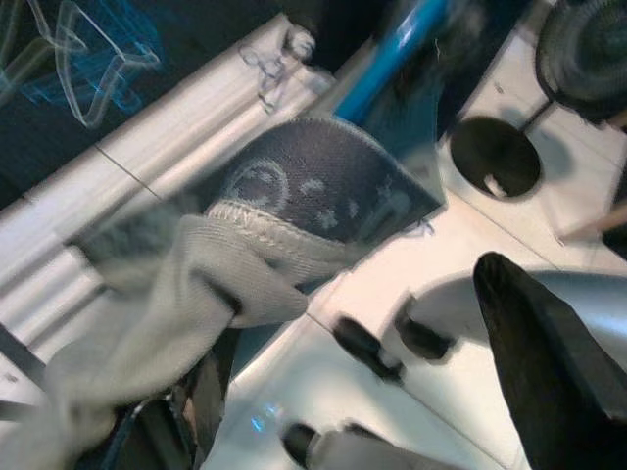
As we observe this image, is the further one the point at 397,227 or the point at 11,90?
the point at 11,90

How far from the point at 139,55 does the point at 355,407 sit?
1.02 meters

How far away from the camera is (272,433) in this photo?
0.79 meters

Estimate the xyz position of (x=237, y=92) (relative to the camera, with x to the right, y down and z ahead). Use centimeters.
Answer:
(-22.0, -39.6, 109.5)

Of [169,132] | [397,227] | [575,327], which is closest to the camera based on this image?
[575,327]

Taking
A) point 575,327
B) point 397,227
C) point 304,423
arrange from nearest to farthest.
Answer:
point 575,327, point 397,227, point 304,423

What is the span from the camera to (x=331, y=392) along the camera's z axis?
0.84 metres

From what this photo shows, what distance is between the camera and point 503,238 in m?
1.14

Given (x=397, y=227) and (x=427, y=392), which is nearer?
(x=397, y=227)

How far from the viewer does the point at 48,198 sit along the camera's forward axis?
85.7 cm

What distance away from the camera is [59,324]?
2.490 ft

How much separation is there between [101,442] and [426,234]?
3.601 feet

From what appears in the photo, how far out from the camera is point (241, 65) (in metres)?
1.14

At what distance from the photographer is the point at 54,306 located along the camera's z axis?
2.533 feet

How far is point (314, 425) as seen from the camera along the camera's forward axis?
80.0 centimetres

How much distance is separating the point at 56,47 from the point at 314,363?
0.99 meters

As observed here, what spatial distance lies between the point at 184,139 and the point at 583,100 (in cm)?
99.6

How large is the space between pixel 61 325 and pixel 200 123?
0.56 metres

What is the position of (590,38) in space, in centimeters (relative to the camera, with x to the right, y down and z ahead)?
(62.7, -45.3, 91.0)

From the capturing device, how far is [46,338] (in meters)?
0.74

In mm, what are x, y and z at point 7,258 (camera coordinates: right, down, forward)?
(-618, 45, 789)

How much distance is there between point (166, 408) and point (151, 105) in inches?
42.19

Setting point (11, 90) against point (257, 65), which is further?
point (257, 65)
